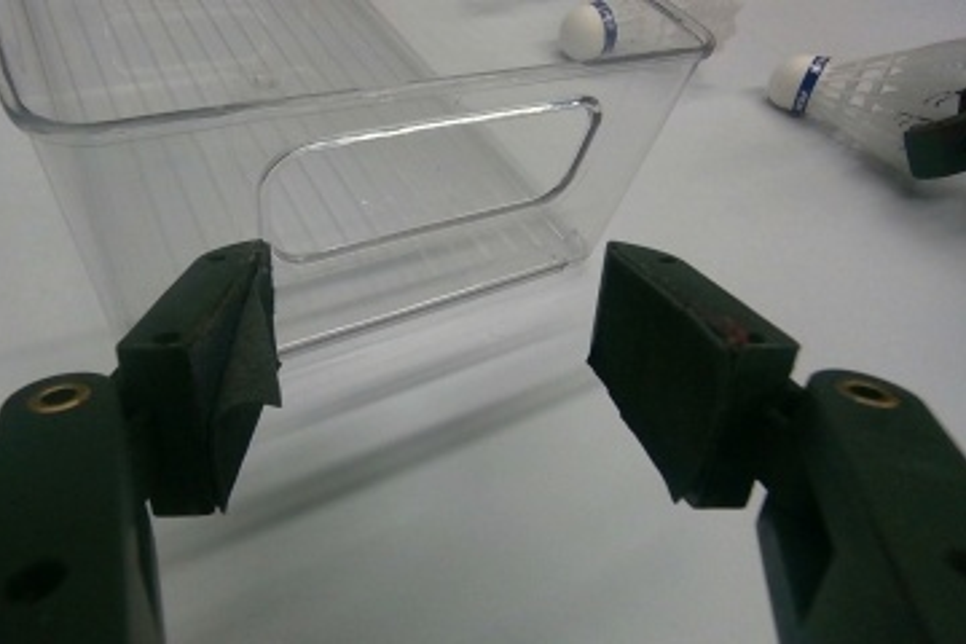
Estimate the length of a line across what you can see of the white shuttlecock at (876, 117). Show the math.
True size ≈ 4.6 cm
Edges: (870, 57), (881, 155)
Apparent size = √((881 − 870)² + (155 − 57)²) = 99 px
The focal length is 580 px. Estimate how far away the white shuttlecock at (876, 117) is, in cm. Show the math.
Distance from the camera = focal length × true size ÷ apparent size = 580 × 4.6 ÷ 99 = 26.9 cm
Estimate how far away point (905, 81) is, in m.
0.252
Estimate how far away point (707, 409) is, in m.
0.080
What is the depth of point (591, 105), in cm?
14.0
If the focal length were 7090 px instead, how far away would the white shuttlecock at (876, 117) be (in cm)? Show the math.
Distance from the camera = focal length × true size ÷ apparent size = 7090 × 4.6 ÷ 99 = 329.4 cm
